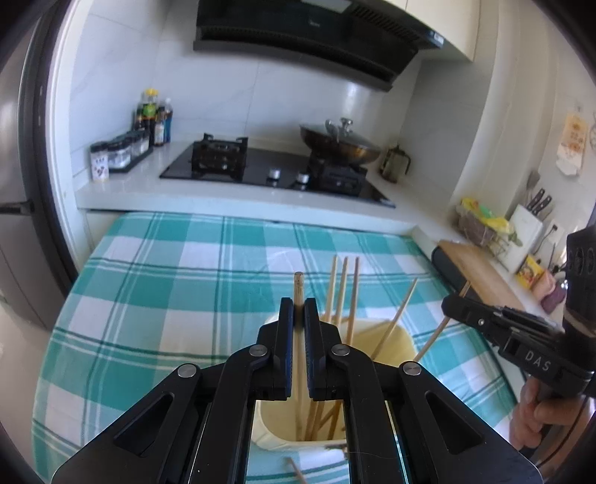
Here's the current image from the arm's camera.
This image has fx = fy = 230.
The z-distance from the camera to pixel (x=375, y=115) is 38.4 inches.
The distance separating pixel (x=375, y=115) and pixel (x=267, y=183) is roughly 30.1 inches.
Looking at pixel (x=485, y=211) and pixel (x=172, y=291), what sits nearer the lens is pixel (x=172, y=291).
Measured from the camera, pixel (x=267, y=183) is 24.8 inches away.
